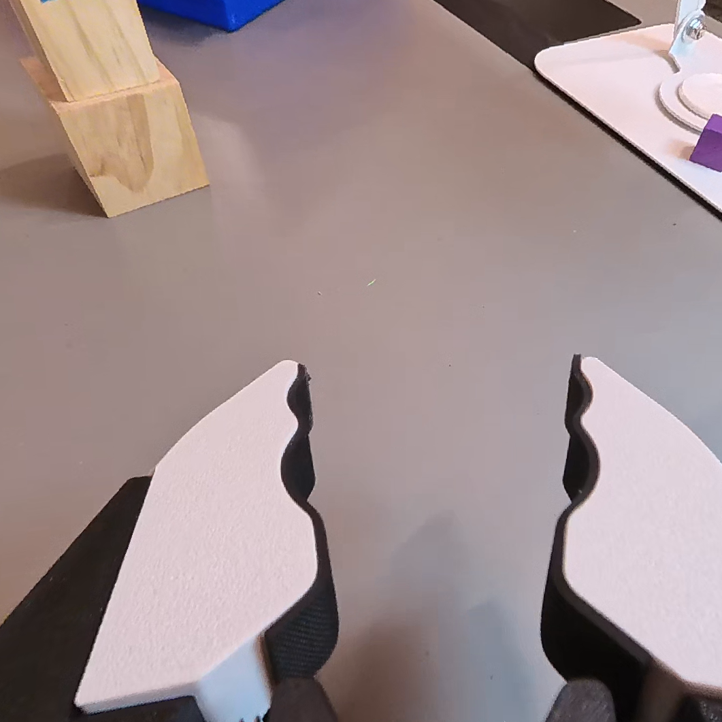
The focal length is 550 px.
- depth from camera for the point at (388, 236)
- It's about 27.4 centimetres away.
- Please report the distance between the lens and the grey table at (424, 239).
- 27.1 centimetres.
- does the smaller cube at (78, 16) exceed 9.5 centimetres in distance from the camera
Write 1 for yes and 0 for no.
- 1
